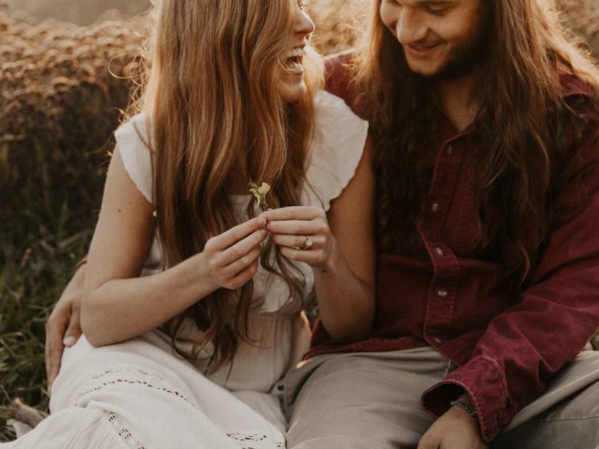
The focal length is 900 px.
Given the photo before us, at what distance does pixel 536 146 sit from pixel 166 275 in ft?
3.41

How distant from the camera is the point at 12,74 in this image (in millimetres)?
3922

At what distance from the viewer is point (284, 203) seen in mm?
2504

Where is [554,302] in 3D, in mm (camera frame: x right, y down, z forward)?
(667, 205, 2355)

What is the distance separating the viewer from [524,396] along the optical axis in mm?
2294

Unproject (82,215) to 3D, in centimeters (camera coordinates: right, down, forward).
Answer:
(-97, -4, 399)

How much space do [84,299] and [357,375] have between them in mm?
780

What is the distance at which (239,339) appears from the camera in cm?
258

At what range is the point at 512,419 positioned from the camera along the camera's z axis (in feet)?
7.51

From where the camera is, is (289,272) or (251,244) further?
(289,272)

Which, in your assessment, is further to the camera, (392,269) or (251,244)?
(392,269)

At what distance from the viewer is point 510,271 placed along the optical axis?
2495 mm

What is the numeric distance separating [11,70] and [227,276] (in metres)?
2.19

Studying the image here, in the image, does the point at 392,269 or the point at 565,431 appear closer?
the point at 565,431

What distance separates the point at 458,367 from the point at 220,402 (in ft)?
2.05

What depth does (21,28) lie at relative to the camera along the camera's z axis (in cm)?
412

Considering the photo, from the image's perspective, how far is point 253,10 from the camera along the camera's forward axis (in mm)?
2325

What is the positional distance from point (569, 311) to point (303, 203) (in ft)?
2.54

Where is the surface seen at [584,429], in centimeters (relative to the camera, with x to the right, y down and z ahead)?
(69, 50, 218)

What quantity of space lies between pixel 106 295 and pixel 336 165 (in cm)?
73

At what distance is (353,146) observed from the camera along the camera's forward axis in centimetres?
257
